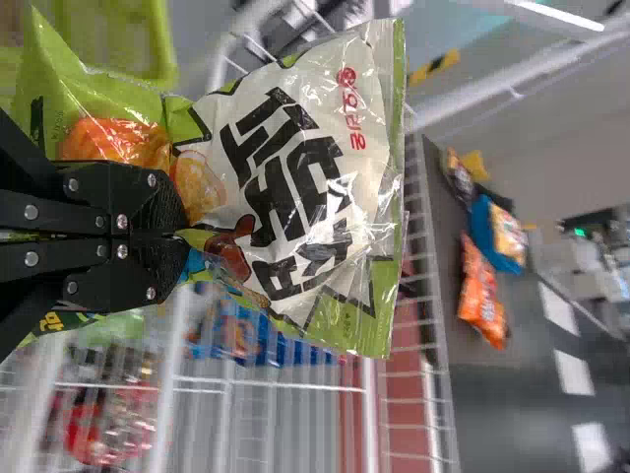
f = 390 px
> What distance is there between the point at column 601, row 39 and the point at column 221, row 355 in centimeters? Number only.
54.9
> Which lies at the greater depth: the point at column 464, row 353 or the point at column 486, row 128?
point at column 486, row 128
> Given 200 cm, is the point at column 517, row 55 nearer the camera than that? Write 1 for yes and 0 for no.
1
> distance camera the point at column 611, row 30
(in centimeters) Number only.
39.4
> Which one is less deep in the scene, the point at column 221, row 355 or the point at column 152, row 210?
point at column 152, row 210
> At what distance from the camera does the point at column 601, row 39 appear in centimeters? Number only.
40.4
> Taking depth into account, what's the distance between the point at column 611, row 30 and the point at column 464, row 353 in centimeters? Number only.
89.2
> How far is it from the point at column 517, row 55 over to the point at column 152, row 210 in centimeters? Number only.
187.7
